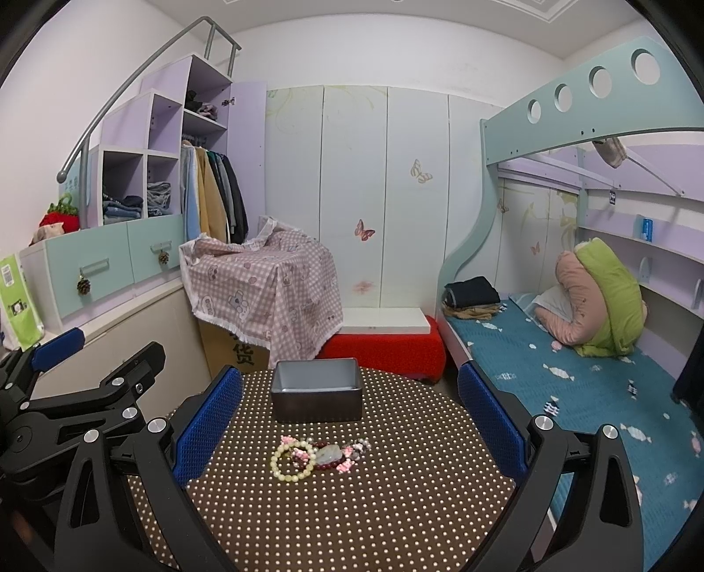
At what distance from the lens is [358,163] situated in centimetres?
153.9

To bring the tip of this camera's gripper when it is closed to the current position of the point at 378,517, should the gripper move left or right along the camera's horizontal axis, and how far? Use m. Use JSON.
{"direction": "right", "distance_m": 0.038}

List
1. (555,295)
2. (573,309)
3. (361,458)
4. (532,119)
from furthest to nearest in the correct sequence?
(555,295)
(573,309)
(532,119)
(361,458)

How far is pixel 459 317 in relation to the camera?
148.6 cm

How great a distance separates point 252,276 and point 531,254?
5.871ft

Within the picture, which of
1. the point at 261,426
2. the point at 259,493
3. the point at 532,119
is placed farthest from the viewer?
the point at 532,119

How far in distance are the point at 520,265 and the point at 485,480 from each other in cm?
176.8

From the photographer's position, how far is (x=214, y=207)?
4.016ft

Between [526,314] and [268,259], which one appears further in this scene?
[526,314]

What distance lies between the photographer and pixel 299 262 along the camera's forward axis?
1183 millimetres

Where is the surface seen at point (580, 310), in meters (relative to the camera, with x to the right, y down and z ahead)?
(1.202, 0.085, 1.016)

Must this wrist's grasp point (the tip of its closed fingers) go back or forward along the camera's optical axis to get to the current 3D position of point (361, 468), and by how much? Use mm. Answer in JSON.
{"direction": "forward", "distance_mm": 195}

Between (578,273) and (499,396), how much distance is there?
1.57m

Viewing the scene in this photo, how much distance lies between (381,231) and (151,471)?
1.70 meters

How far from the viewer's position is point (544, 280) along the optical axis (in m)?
1.64

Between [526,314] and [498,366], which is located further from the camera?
[526,314]

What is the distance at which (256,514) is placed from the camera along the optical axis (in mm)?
241

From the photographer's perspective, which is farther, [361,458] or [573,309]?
[573,309]

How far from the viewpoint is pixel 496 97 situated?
1294 millimetres

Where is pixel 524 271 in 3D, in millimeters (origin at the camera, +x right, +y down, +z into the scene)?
(1265, -161, 1640)

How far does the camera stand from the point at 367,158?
152.7 cm

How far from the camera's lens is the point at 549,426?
0.198 ft

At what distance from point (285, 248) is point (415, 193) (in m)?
0.86

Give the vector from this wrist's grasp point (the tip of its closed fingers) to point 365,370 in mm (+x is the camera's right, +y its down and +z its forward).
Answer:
(40, 126, 437)

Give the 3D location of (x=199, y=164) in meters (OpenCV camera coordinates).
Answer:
(-0.732, -0.648, 1.111)

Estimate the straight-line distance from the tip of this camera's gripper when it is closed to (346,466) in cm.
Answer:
28.0

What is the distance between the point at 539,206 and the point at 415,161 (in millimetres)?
954
